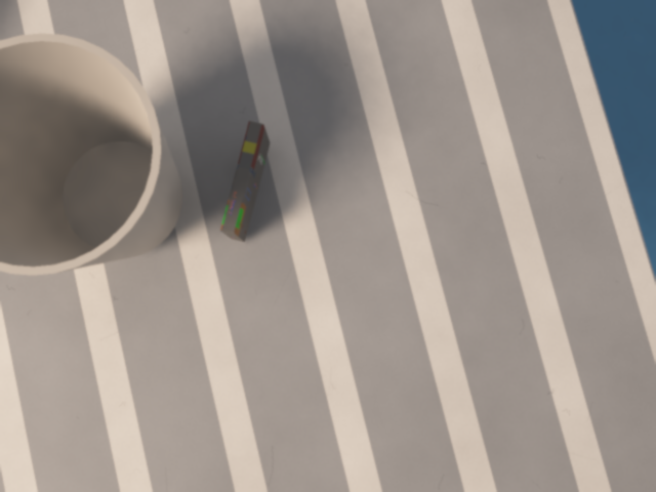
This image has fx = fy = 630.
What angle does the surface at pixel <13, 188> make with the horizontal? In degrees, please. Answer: about 81 degrees
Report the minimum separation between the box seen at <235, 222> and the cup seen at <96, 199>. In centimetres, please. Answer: about 2.4 centimeters
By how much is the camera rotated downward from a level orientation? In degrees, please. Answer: about 84 degrees
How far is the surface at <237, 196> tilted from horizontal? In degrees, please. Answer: about 1 degree
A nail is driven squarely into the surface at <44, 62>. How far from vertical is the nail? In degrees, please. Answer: about 81 degrees
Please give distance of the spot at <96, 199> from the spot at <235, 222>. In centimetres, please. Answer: about 8.2 centimeters
